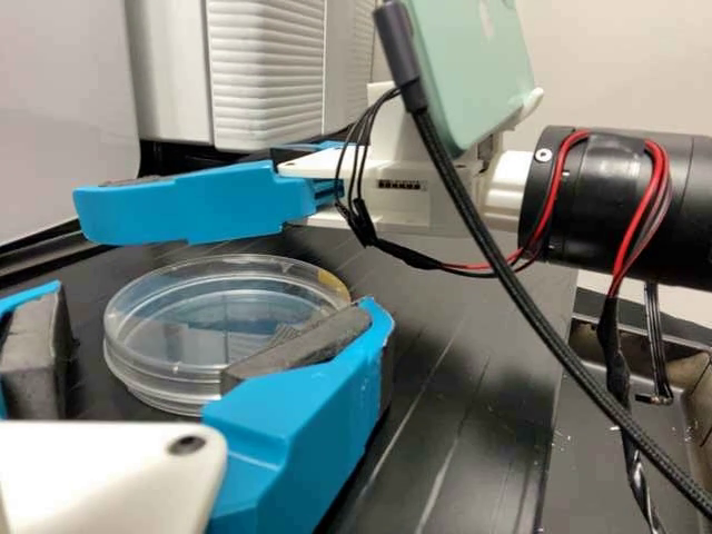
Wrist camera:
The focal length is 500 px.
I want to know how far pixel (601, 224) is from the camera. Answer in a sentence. Pixel (601, 224) is at a depth of 17.5 cm.
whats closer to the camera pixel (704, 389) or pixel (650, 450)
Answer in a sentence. Between pixel (704, 389) and pixel (650, 450), the lens is nearest to pixel (650, 450).
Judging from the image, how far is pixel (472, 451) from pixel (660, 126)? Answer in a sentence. distance from pixel (472, 451) to pixel (660, 126) is roughly 58.6 cm
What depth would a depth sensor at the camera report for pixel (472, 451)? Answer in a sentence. The camera sees pixel (472, 451) at a depth of 15.4 cm.
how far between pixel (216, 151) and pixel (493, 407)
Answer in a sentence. Pixel (493, 407) lies at a distance from pixel (216, 151) of about 32.5 cm.
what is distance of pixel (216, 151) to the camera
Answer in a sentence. Pixel (216, 151) sits 41.7 cm from the camera.
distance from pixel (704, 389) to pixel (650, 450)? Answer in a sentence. The distance of pixel (704, 389) from pixel (650, 450) is about 40.1 cm.
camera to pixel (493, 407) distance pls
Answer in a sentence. From the viewpoint of this photo, pixel (493, 407) is 17.4 cm away.
